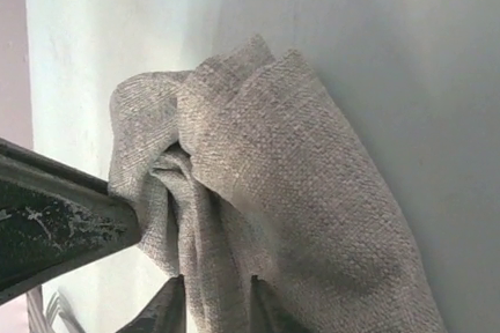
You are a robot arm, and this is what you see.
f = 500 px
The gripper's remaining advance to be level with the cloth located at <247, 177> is 10 millimetres.
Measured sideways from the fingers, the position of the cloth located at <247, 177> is 8 millimetres to the right.
